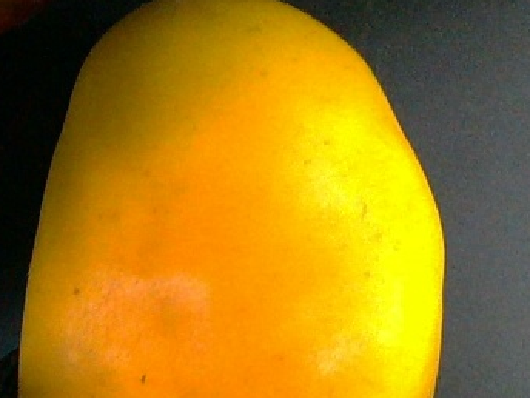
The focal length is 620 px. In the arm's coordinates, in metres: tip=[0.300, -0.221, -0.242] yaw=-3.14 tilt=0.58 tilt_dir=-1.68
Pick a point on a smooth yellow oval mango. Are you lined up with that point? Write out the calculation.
Smooth yellow oval mango: pixel (227, 312)
Going straight down, the gripper lands at: (273, 363)
Offset right in the image ≈ -0.010 m
Offset up in the image ≈ 0.010 m
Image right, in the arm's axes = (cos(yaw), sin(yaw)) = (cos(-3.14), sin(-3.14)) = (-1.000, -0.002)
Image up, in the arm's axes = (-sin(yaw), cos(yaw)) = (0.002, -1.000)
Move = offset right × image right + offset up × image up = -0.010 × (-1.000, -0.002) + 0.010 × (0.002, -1.000) = (0.010, -0.010) m
Target = tip + move = (0.300, -0.221) + (0.010, -0.010) = (0.310, -0.231) m
Distance to move = √(0.010² + (-0.010)²) = 0.014 m
Lined up (within 0.02 m)? 0.014 < 0.02, so yes
